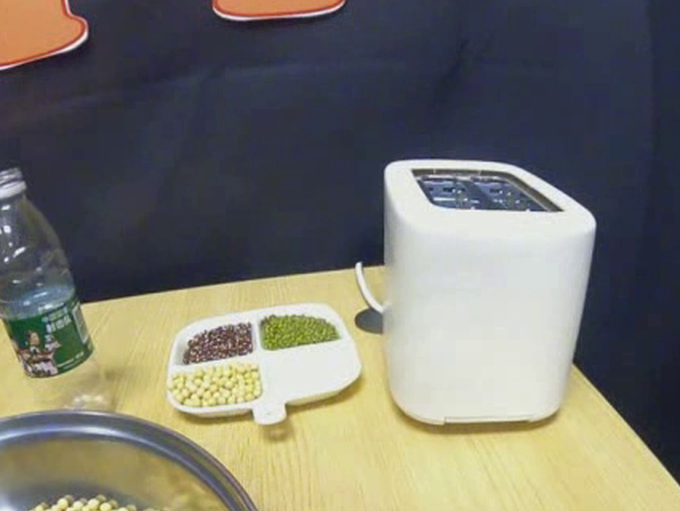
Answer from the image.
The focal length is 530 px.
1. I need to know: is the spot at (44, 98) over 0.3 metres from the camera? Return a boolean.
true
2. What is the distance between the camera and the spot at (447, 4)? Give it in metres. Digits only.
0.618
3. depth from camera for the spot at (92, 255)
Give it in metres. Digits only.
0.650
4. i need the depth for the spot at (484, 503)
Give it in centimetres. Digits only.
24.7
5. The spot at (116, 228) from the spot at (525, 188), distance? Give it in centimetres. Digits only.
51.7
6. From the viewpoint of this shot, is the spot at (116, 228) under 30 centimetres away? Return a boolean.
false
